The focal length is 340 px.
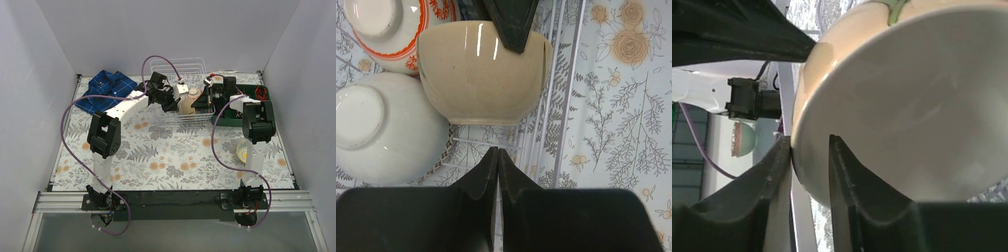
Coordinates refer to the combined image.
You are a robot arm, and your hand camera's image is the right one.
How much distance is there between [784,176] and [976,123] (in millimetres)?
120

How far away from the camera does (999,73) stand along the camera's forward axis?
161mm

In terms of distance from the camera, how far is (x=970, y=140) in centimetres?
18.5

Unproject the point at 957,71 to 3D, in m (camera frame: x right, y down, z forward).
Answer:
(0.058, -0.027, 0.173)

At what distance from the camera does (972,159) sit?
0.185 metres

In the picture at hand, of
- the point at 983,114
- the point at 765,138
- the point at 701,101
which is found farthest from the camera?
the point at 765,138

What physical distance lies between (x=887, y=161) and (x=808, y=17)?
1.664 feet

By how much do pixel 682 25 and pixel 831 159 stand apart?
0.120 metres

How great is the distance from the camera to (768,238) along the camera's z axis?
0.068 m

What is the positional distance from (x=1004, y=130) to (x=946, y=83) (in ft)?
0.119

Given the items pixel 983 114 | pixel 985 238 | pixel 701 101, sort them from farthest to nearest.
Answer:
pixel 701 101
pixel 983 114
pixel 985 238

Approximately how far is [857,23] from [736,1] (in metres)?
0.101

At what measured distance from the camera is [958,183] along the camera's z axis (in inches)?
7.38

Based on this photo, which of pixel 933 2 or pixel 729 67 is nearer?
pixel 933 2

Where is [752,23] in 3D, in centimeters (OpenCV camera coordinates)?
(-5.1, -6.0, 19.1)

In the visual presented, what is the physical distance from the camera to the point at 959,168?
187 millimetres

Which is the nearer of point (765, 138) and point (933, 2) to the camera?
point (933, 2)

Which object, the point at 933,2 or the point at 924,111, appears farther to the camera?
the point at 924,111

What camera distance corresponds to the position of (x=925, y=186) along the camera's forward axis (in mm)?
189

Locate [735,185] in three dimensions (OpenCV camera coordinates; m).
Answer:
(-0.028, 0.015, 0.089)

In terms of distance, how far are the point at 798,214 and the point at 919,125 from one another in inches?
15.48

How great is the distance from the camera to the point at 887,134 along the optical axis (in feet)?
0.621

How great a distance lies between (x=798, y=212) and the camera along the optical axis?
54.6 centimetres
